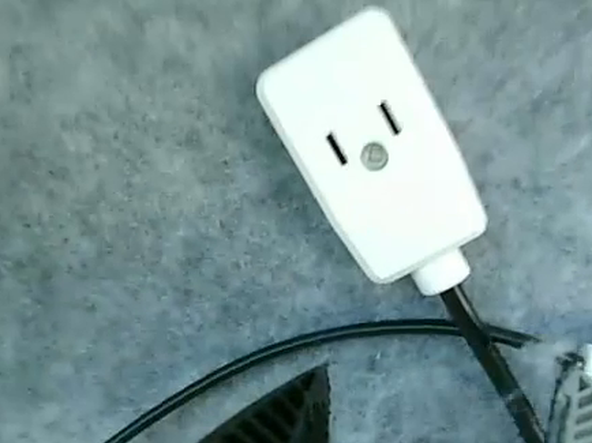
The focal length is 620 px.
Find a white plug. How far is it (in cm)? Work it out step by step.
Pixel: (348, 102)
Opposite edges: (314, 39), (452, 287)
Apparent size = √((452 − 314)² + (287 − 39)²) = 284 px
Actual size ≈ 5.6 cm
Depth = focal length × actual size / apparent size = 620 × 5.6 / 284 = 12.2 cm
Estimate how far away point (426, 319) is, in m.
0.144
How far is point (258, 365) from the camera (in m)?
0.151
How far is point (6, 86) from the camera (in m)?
0.141
